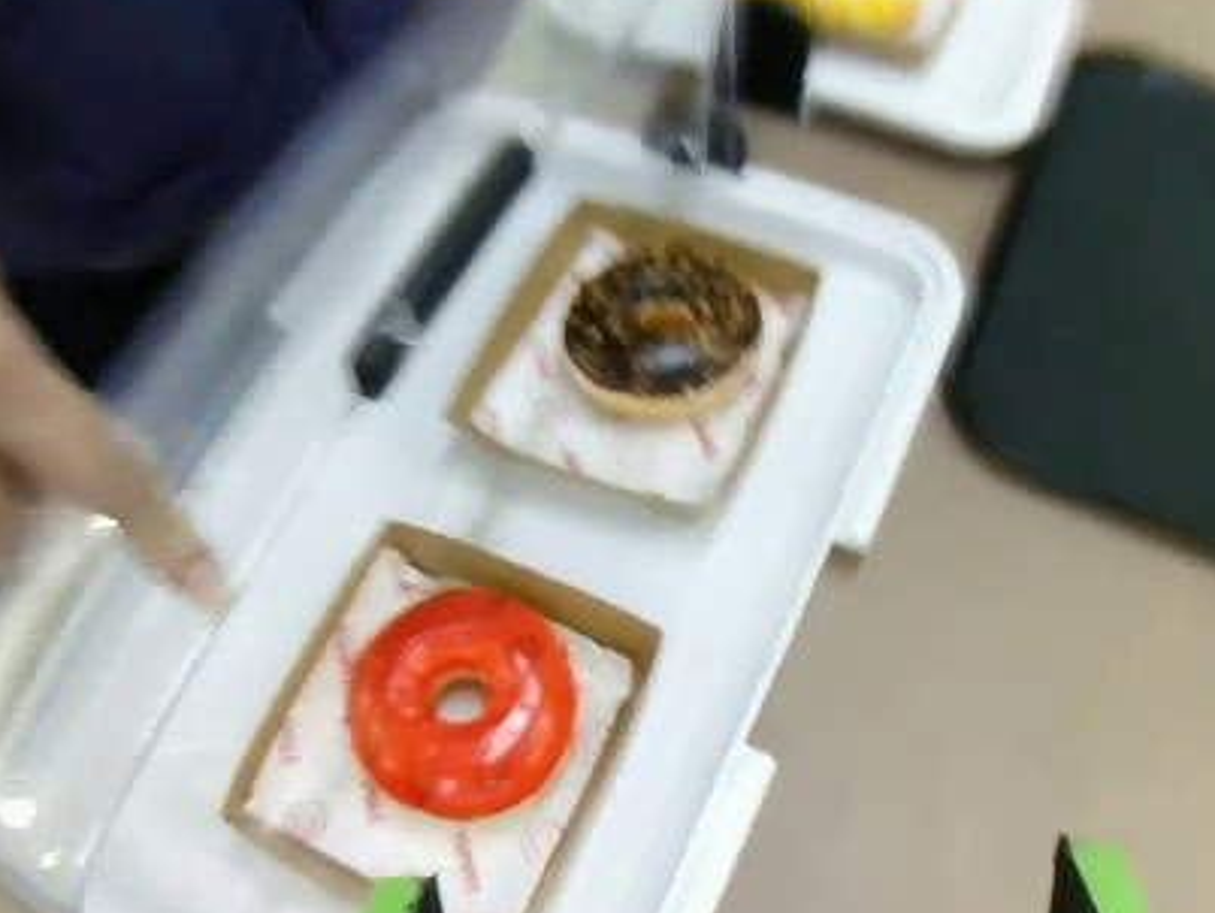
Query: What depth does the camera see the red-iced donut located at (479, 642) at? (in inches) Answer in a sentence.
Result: From the viewpoint of this photo, the red-iced donut located at (479, 642) is 16.4 in away.
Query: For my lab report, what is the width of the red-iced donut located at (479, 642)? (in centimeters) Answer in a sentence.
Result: The real-world width of the red-iced donut located at (479, 642) is close to 9.0 cm.
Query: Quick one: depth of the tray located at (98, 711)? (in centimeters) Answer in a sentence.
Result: In this image, the depth of the tray located at (98, 711) is roughly 27.6 cm.
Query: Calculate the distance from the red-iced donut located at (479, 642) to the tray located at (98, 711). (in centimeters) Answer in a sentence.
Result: The segment joining the red-iced donut located at (479, 642) and the tray located at (98, 711) has a length of 16.5 cm.
